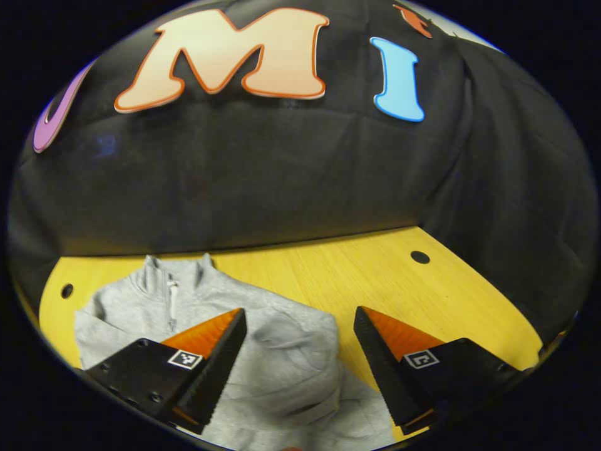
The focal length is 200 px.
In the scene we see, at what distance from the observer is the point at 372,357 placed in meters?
0.091

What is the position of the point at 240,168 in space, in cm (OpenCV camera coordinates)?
(-10.6, -11.5, 33.0)

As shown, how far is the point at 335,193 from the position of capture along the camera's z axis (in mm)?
398

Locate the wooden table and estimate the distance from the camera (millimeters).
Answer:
(340, 275), 359 millimeters

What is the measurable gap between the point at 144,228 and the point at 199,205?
14.1 cm

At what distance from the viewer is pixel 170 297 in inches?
10.17

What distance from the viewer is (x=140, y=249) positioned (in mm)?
337

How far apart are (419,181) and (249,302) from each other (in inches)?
20.00

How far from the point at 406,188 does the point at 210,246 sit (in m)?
0.495

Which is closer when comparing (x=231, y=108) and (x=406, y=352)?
(x=406, y=352)

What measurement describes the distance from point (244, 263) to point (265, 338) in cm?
18.2

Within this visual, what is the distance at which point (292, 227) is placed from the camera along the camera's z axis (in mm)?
410

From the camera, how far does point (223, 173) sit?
32.9 cm

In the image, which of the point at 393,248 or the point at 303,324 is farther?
the point at 393,248

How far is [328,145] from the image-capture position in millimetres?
343

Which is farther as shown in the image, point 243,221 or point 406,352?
point 243,221

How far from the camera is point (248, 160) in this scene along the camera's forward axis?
325 mm

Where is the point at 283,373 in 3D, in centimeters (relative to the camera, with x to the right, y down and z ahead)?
(-2.2, 21.3, 18.9)
